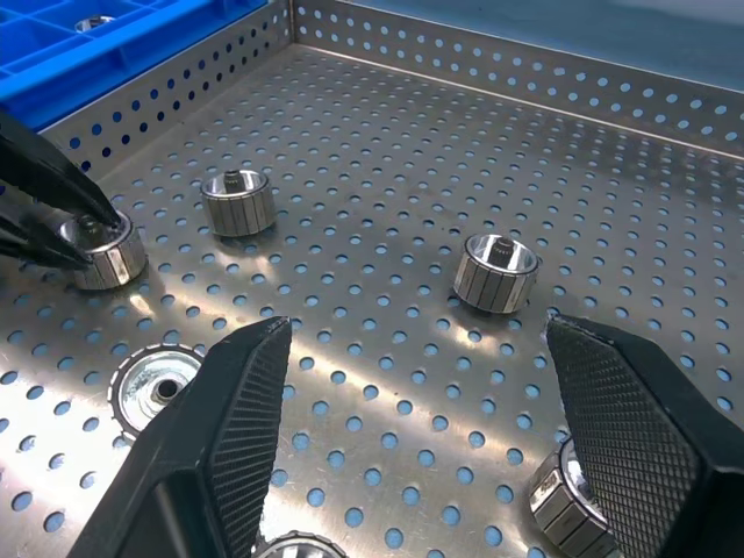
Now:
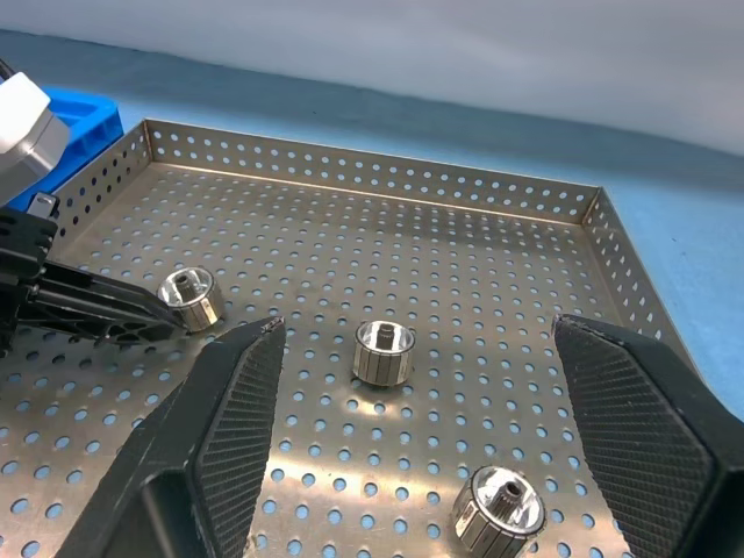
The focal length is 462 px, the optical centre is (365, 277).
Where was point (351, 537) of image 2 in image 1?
[402, 468]
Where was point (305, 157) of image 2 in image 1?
[454, 47]
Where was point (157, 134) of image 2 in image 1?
[301, 9]
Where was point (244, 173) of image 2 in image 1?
[384, 63]
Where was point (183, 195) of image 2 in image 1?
[315, 78]
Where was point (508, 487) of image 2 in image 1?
hidden
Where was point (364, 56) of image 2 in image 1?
out of view
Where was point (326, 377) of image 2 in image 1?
[420, 287]
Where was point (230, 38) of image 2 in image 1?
out of view
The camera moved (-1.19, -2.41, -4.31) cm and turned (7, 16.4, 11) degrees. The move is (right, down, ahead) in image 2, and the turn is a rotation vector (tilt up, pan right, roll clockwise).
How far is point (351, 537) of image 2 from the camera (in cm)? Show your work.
In image 1: (402, 468)
Lens distortion: small
Corrected for the turn = (402, 468) rotated by (-7, -16.4, -11) degrees = (312, 541)
Parallax in x = 312 - 351 = -39 px
Pixels from centre = 312 - 365 = -53 px
Depth = (focal length * move right - pixels from centre * move ahead) / parallax = (462 * (-1.19) - (-53) * (-4.31)) / (-39) = (-549.78 - 228.43) / (-39) = -778.21 / (-39) = 20.0 cm
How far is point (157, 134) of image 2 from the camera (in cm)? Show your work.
In image 1: (301, 9)
Lens distortion: small
Corrected for the turn = (301, 9) rotated by (-7, -16.4, -11) degrees = (117, 88)
Parallax in y = 88 - 134 = -46 px
Pixels from centre = 88 - 277 = -189 px
Depth = (focal length * move down - pixels from centre * move ahead) / parallax = (462 * (-2.41) - (-189) * (-4.31)) / (-46) = (-1113.42 - 814.59) / (-46) = -1928.01 / (-46) = 41.9 cm
